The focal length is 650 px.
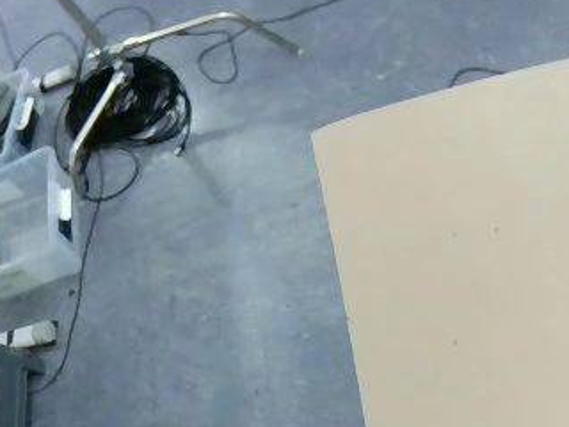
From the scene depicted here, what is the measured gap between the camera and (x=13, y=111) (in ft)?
6.484

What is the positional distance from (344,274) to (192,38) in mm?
1706

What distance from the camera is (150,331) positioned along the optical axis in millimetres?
1627

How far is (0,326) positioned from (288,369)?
94.4 centimetres

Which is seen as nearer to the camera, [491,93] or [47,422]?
[491,93]

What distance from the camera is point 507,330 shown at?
1.489 feet

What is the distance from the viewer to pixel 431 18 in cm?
177.5

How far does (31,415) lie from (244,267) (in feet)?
2.422

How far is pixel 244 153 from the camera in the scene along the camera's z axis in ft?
5.823

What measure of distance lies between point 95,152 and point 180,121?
31.2 centimetres

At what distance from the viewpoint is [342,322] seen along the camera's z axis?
1471 mm

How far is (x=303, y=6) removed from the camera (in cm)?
195.9

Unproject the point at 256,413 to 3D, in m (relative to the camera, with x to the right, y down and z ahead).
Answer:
(-0.060, 0.462, 1.442)

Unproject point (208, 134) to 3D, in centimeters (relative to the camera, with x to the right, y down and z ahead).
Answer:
(-21.5, -23.1, 184.8)

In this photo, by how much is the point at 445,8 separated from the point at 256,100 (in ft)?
2.019

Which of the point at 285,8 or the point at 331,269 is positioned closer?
the point at 331,269

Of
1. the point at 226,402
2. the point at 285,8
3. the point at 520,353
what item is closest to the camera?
the point at 520,353

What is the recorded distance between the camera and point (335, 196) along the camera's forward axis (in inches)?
21.74

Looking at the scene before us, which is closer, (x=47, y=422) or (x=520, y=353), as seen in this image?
(x=520, y=353)

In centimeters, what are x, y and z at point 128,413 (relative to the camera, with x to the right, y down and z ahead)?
(-39.1, 50.4, 154.3)

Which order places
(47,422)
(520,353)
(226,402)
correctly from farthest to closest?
(47,422) → (226,402) → (520,353)

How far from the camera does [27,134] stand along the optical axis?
80.07 inches

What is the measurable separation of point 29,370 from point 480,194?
149.7 centimetres
